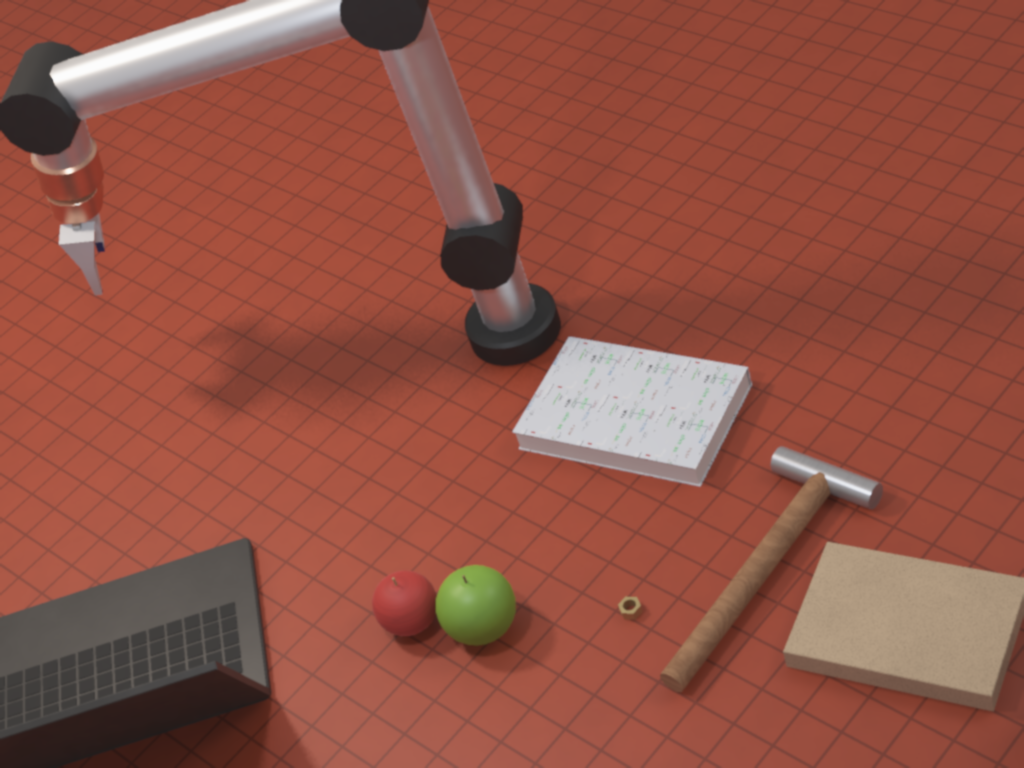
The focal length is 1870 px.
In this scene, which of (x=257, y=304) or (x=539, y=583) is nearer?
(x=539, y=583)

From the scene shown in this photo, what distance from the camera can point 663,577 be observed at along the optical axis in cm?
179.6

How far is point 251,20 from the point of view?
178.3cm

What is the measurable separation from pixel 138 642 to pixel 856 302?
826 millimetres

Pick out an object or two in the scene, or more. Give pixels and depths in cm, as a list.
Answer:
- box [908,625]: 166.0 cm
- book [634,410]: 192.1 cm

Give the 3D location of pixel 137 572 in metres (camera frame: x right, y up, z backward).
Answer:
(-0.392, -0.197, -1.958)

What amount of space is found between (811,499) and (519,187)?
652 mm

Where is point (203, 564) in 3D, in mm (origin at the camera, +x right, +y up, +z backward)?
(-320, -187, -1942)

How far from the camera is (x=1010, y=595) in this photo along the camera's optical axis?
1.655 meters

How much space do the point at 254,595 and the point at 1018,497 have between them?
2.483ft

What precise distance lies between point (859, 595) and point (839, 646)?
0.058 metres

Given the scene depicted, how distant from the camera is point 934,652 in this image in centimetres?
163.4

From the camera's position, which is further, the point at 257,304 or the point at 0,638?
the point at 257,304

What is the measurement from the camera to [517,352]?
2.033m

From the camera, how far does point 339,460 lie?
2016 mm

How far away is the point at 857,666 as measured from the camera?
1.644 metres

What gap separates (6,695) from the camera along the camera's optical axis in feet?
6.180

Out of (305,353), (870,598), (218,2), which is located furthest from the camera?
(218,2)
